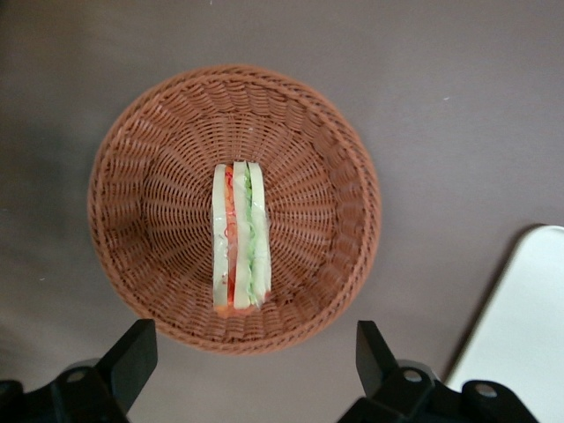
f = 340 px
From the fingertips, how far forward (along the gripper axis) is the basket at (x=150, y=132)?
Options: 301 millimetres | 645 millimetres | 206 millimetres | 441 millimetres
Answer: 206 millimetres
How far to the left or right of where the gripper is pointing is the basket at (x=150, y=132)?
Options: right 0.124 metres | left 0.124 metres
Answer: left 0.124 metres
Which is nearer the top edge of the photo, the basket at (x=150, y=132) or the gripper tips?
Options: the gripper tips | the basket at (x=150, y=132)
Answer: the basket at (x=150, y=132)
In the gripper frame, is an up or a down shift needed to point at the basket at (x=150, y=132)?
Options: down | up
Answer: up
